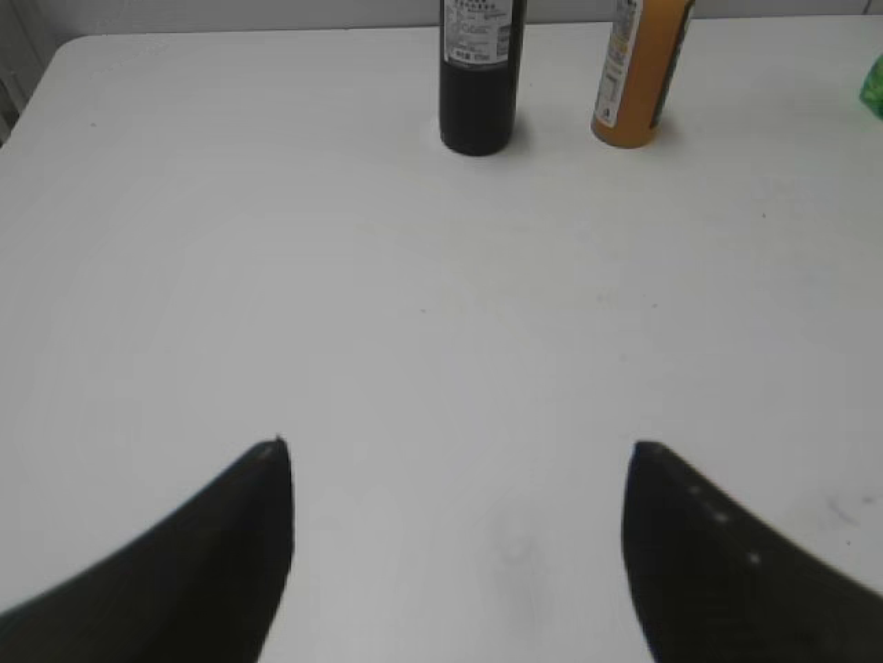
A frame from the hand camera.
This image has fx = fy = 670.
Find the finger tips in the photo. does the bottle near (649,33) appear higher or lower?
higher
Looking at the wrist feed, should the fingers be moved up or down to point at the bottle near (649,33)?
up
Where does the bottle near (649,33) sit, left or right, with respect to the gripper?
right
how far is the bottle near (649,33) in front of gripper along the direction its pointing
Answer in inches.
15.4
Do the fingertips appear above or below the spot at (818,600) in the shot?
above
